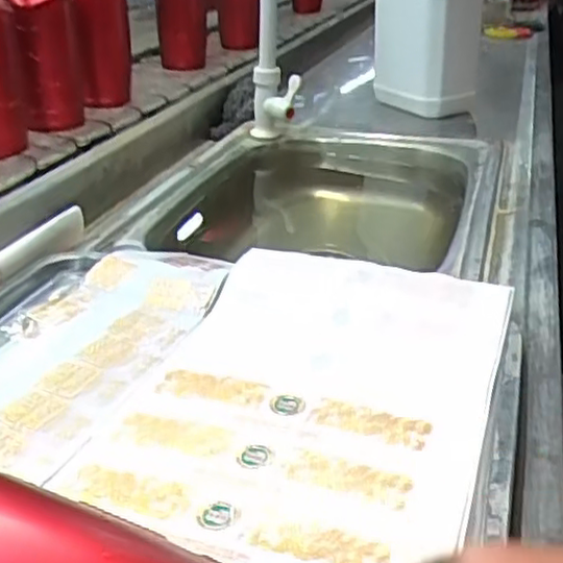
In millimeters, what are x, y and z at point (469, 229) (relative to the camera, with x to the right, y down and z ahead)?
(173, -47, 664)

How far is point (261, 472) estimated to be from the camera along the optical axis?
0.389 metres

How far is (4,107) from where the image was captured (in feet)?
2.645

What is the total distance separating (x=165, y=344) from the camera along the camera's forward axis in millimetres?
518

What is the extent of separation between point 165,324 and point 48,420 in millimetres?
125

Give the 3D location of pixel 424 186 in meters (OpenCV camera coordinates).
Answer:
(0.188, -0.125, 0.946)

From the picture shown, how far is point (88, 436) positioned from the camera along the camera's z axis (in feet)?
1.394

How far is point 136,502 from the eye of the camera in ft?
1.261

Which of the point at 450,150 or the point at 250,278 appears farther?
the point at 450,150

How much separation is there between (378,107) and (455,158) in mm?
248

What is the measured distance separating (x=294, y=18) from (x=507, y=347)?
2015 millimetres

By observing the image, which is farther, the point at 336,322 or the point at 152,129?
the point at 152,129

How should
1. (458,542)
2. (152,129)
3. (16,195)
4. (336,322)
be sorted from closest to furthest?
(458,542) → (336,322) → (16,195) → (152,129)

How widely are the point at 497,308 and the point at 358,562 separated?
231 millimetres

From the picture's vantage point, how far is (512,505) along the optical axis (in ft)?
1.122

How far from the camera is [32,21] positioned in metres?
0.844

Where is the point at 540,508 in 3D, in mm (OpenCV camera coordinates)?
(129, 112, 362)

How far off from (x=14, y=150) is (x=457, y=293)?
56.0 cm

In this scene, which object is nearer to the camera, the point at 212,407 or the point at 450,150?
the point at 212,407

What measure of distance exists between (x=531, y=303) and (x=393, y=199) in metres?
0.350

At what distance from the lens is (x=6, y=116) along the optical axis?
81.3 centimetres

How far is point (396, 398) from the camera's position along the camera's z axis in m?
0.443

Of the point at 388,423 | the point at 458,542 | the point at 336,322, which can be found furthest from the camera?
the point at 336,322
